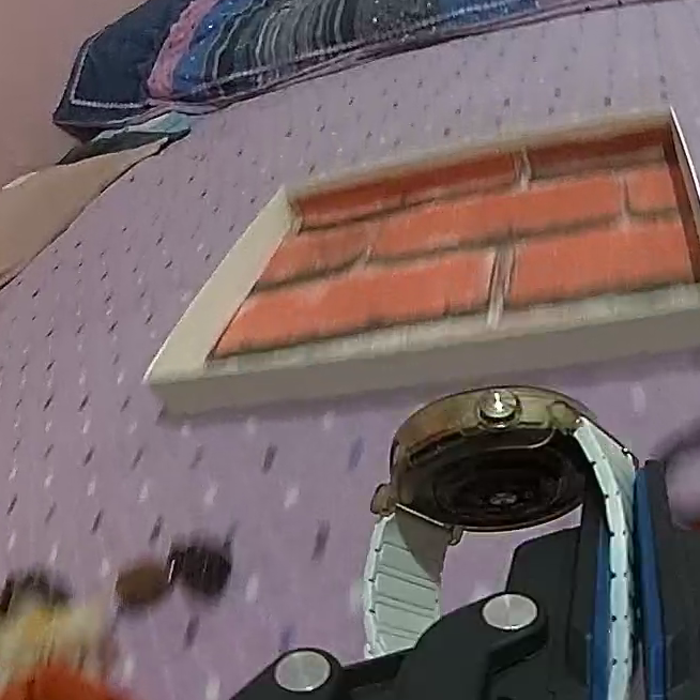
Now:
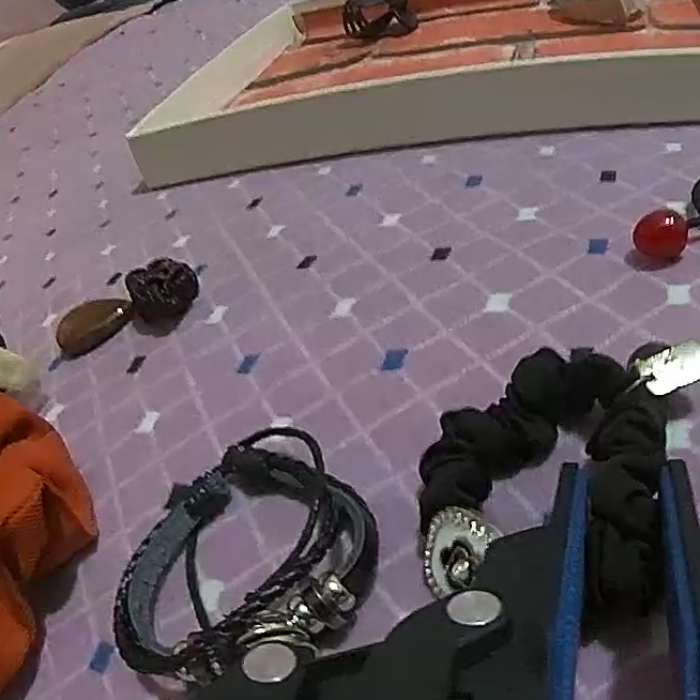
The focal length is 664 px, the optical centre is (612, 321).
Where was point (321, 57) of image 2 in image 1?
[317, 256]
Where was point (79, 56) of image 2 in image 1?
[93, 205]
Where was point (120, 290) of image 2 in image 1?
[164, 551]
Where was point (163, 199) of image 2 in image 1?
[187, 434]
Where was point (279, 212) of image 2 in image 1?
[293, 471]
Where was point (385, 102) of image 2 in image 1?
[373, 362]
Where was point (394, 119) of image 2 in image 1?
[383, 376]
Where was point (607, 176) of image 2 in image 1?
hidden
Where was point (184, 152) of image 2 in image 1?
[199, 394]
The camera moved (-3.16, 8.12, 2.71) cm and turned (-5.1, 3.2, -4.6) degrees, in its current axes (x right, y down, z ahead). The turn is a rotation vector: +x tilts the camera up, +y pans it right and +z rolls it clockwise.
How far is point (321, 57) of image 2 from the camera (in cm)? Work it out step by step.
Same point in image 1: (317, 256)
Lens distortion: too large to triangulate
Depth by eye ≈ 41.7 cm
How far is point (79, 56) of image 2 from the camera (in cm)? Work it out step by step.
Same point in image 1: (93, 205)
Lens distortion: too large to triangulate
Depth by eye ≈ 66.4 cm
